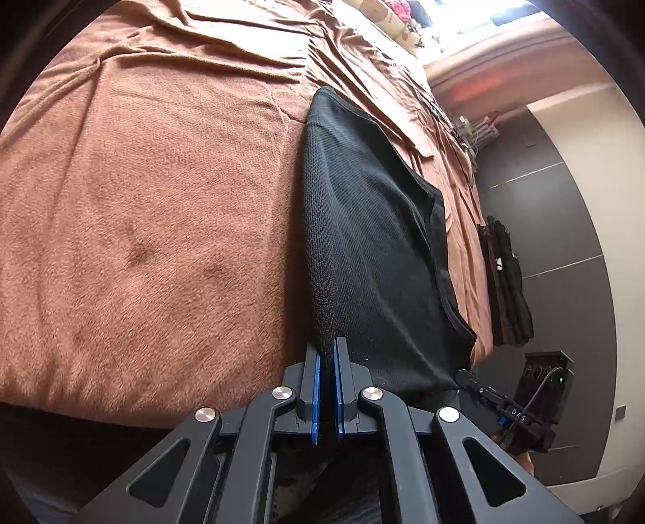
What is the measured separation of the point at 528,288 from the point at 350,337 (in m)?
1.636

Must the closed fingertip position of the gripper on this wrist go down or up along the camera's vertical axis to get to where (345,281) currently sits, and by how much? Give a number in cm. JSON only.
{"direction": "up", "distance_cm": 3.3}

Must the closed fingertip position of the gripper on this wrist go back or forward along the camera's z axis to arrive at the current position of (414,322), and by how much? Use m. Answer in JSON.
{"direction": "forward", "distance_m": 0.078}

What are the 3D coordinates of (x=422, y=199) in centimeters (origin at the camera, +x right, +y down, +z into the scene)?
(12.4, -9.8, 28.2)

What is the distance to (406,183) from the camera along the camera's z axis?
0.266 m

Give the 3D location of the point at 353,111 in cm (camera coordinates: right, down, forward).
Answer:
(3.2, -18.4, 22.5)

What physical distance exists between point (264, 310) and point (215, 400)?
2.16 inches

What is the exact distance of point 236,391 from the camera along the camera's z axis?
0.346 ft

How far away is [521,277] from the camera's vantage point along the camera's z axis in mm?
641

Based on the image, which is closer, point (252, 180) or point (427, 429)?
point (427, 429)

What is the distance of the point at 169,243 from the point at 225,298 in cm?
4.0

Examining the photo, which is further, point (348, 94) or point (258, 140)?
point (348, 94)

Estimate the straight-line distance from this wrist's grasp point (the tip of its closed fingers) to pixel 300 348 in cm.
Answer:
1.7

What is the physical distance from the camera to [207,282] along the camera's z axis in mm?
113

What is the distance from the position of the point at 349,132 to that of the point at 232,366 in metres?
0.232

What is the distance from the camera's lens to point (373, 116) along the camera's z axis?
11.97 inches

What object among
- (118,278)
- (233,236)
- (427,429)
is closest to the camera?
(427,429)

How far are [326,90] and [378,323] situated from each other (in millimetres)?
241

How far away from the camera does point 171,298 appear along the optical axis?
0.098m

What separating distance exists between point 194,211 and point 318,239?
0.238 feet

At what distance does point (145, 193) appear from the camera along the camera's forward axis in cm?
9.8

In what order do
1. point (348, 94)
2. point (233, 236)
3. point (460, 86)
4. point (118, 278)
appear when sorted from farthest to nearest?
1. point (460, 86)
2. point (348, 94)
3. point (233, 236)
4. point (118, 278)

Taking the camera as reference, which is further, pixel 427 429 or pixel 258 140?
pixel 258 140

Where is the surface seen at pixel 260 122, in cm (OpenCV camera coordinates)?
(-5.2, -12.7, 16.7)

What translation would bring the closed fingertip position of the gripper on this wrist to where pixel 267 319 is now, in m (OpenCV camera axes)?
(-0.030, -0.012, 0.000)

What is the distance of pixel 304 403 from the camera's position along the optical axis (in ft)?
0.233

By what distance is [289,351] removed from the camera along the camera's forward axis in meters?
0.133
